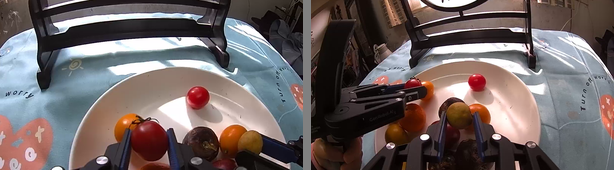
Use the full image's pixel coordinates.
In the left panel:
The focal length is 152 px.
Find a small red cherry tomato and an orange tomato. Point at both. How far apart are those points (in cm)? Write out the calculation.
Small red cherry tomato: pixel (197, 97), depth ≈ 18.5 cm
Orange tomato: pixel (231, 139), depth ≈ 13.6 cm
Gap across the image ≈ 4.9 cm
Depth gap = 18.5 − 13.6 = 4.9 cm
Distance = √(gap across the image² + depth gap²) = √(4.9² + 4.9²) = 6.9 cm
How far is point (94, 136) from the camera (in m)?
0.145
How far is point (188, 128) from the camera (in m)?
0.179
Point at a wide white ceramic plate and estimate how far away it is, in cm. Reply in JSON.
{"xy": [89, 134], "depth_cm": 14.1}
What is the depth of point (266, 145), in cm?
10.7
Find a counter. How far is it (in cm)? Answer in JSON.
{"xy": [54, 85], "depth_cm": 20.9}
